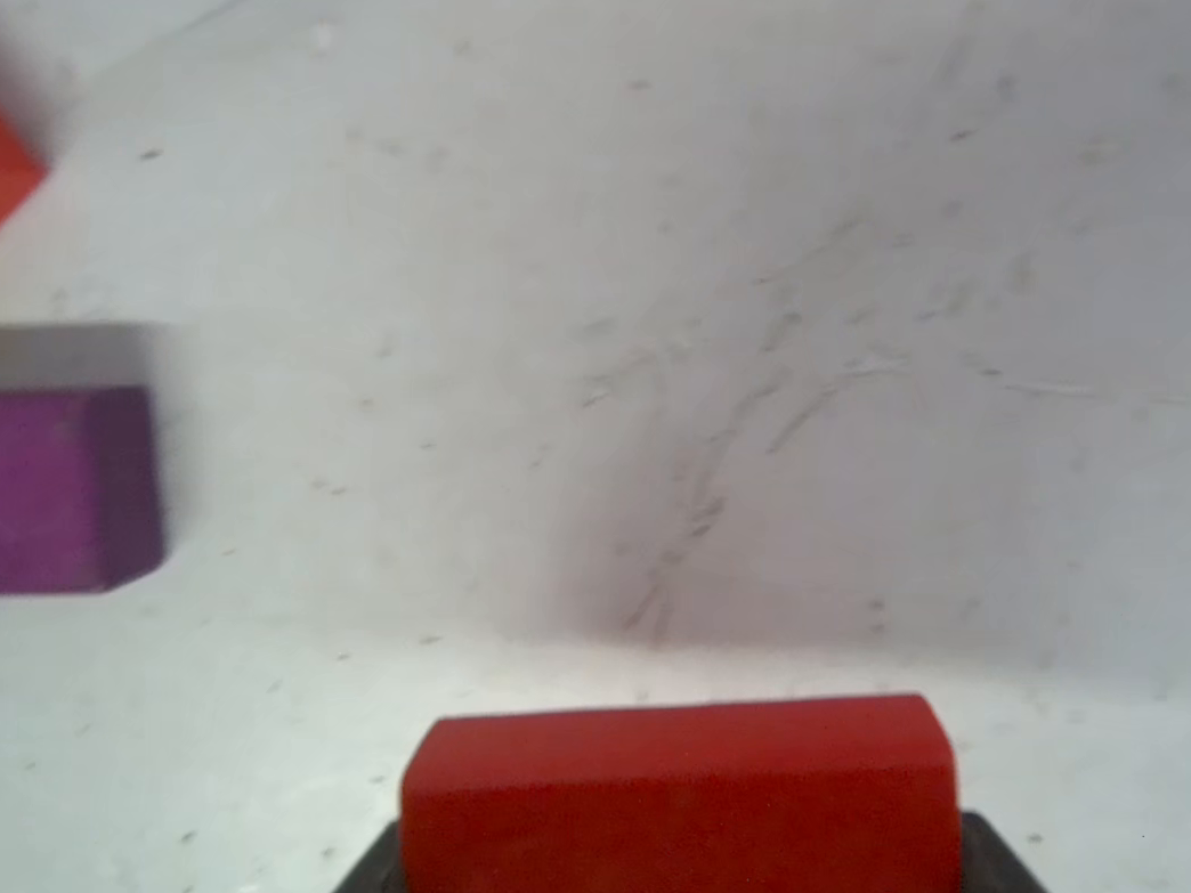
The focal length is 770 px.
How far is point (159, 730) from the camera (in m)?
0.133
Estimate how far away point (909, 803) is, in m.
0.084
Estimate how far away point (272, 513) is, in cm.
12.9
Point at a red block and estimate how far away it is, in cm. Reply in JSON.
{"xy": [650, 862], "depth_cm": 8.4}
